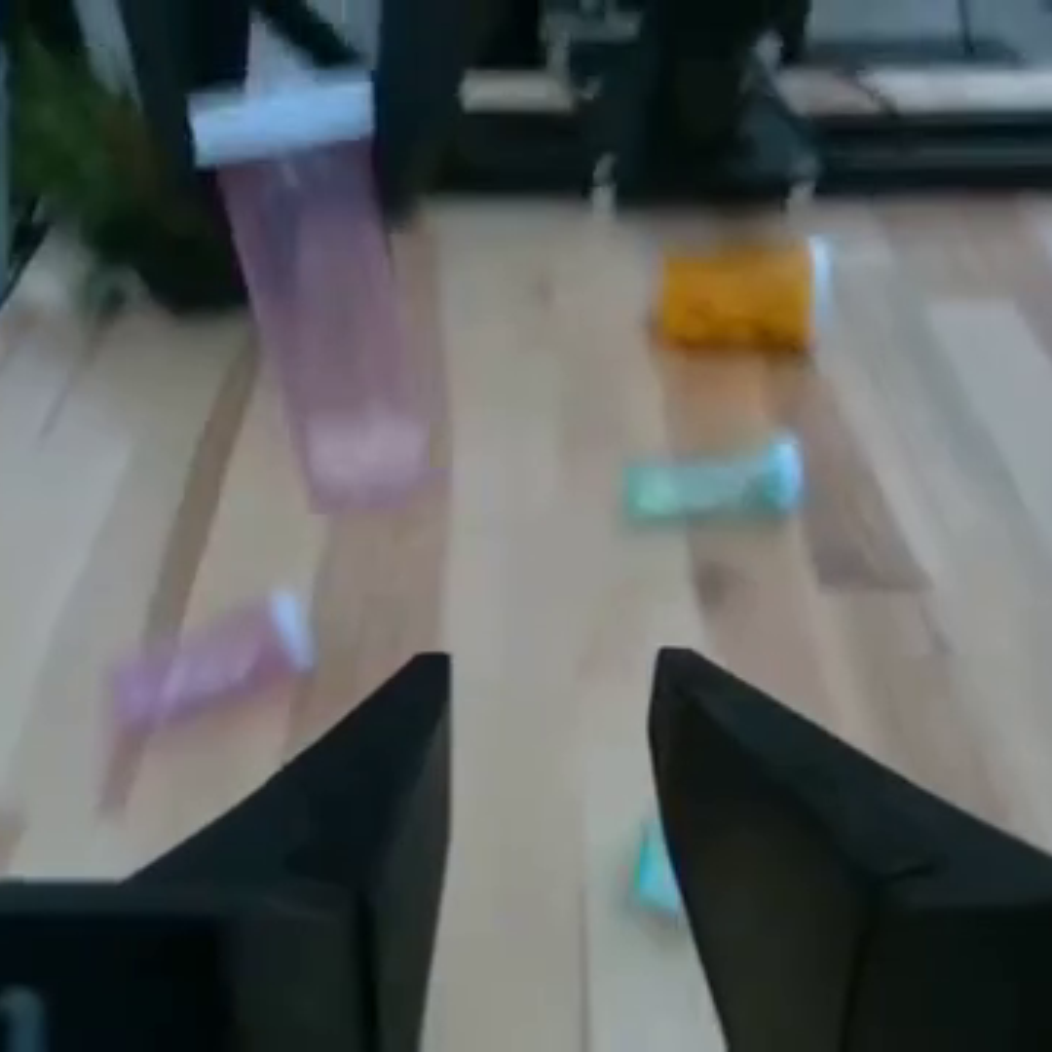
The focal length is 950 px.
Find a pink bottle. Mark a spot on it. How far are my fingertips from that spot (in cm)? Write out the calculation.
Where the fingertips would meet: pixel (557, 694), depth ≈ 10.9 cm
Pink bottle: pixel (281, 141), depth ≈ 13.6 cm
Forward = object depth - fingertip depth = 13.6 - 10.9 = 2.7 cm
Right of the fingertips ≈ -3.7 cm
Down from the fingertips ≈ -7.5 cm
Total distance = √(forward² + right² + down²) = √(2.7² + (-3.7)² + (-7.5)²) = 8.8 cm
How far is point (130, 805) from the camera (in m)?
0.278
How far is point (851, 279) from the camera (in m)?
0.461
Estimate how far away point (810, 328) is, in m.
0.413
